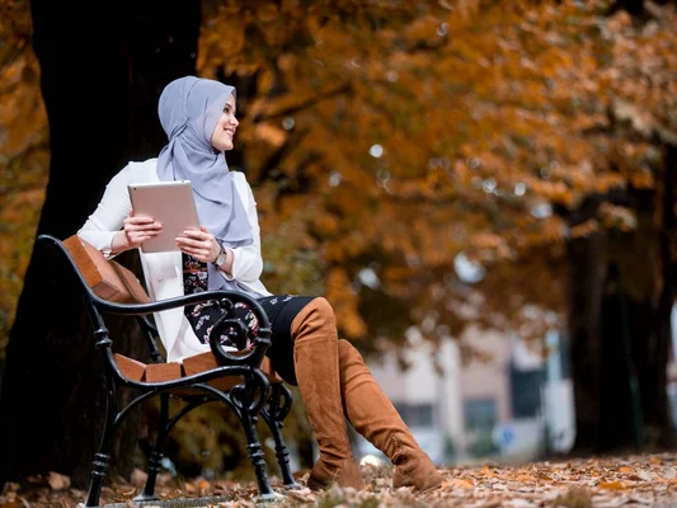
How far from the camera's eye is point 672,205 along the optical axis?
2678 centimetres

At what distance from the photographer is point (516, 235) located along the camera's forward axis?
29708 mm

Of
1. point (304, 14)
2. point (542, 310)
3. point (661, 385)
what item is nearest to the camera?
point (304, 14)

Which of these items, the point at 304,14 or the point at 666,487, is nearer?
the point at 666,487

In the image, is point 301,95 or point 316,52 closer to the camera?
point 316,52

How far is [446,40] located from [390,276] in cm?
1547

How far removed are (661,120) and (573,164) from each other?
1.16 meters

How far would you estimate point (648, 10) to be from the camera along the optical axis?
76.7 feet

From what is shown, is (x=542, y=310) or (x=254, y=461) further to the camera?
(x=542, y=310)

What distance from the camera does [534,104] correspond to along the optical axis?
899 inches

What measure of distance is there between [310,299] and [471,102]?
14364 millimetres

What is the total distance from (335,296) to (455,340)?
21.0 meters

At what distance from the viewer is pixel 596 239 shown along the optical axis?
29.7 m

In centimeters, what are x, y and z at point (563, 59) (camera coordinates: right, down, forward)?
(204, -177, 1928)

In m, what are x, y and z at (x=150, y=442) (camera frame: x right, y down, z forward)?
(-1.22, 1.22, 13.74)

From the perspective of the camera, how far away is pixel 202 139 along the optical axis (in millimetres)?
8710

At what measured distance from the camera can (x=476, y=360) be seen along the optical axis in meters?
48.8

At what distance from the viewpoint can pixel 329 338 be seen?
8151mm

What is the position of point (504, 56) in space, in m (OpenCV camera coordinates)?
(1.57, -1.87, 20.07)

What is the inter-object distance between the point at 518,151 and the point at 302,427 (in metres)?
8.04

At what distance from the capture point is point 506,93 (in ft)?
74.5

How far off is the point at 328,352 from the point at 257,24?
6.32 m

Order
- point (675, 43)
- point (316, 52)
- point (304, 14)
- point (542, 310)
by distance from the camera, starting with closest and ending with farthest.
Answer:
point (304, 14) < point (316, 52) < point (675, 43) < point (542, 310)
